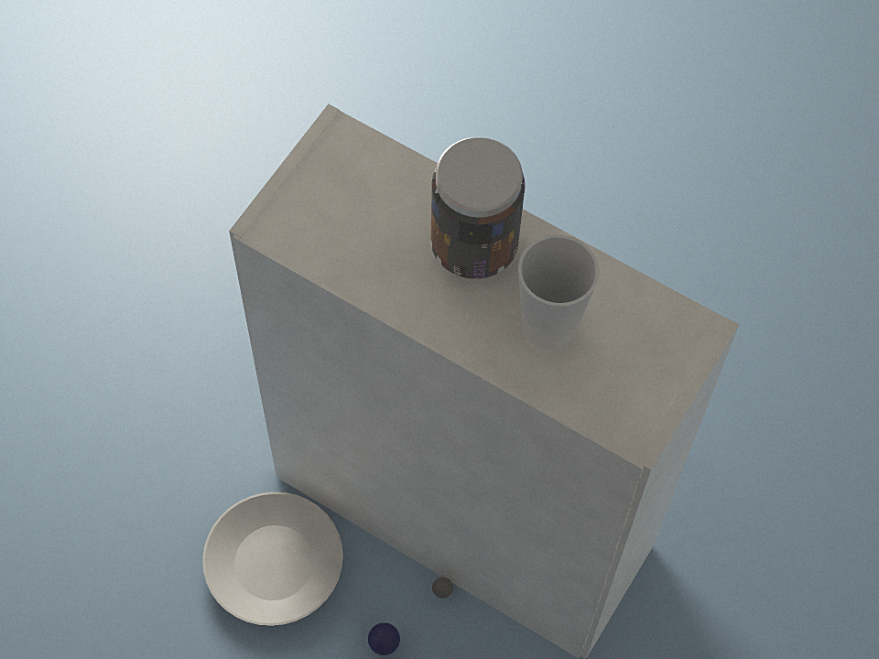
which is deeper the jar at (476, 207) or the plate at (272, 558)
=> The plate
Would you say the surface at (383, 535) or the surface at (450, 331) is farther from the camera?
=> The surface at (383, 535)
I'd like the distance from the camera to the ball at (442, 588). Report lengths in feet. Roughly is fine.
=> ~7 ft
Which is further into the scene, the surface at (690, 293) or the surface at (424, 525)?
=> The surface at (690, 293)
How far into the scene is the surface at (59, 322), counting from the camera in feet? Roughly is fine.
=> ~8 ft
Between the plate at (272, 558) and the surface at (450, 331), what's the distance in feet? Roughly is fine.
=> ~2 ft
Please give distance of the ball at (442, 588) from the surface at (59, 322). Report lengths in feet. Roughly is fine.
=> ~2 ft
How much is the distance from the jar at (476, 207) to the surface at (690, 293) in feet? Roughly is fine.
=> ~3 ft
